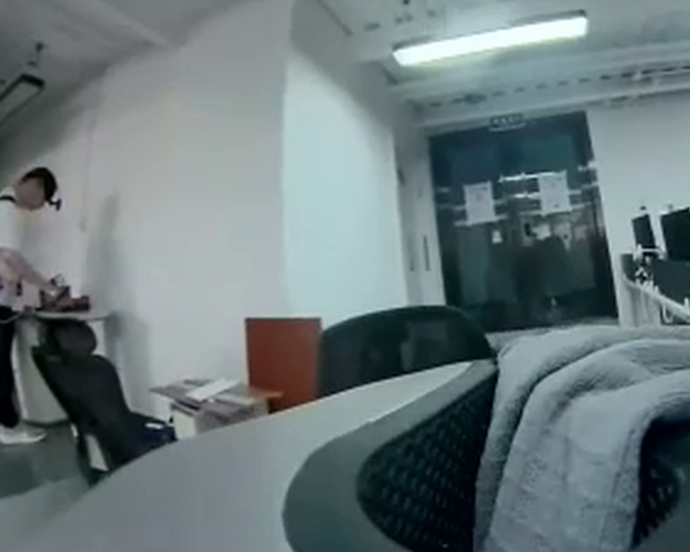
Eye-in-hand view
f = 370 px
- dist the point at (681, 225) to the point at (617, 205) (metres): 2.0
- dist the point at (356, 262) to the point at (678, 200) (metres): 3.4
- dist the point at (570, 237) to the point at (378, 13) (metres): 3.0
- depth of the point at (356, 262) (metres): 2.5
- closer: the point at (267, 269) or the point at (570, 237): point at (267, 269)
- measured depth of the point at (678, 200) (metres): 2.8
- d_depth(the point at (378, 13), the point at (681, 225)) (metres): 0.8
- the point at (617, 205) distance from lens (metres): 3.1
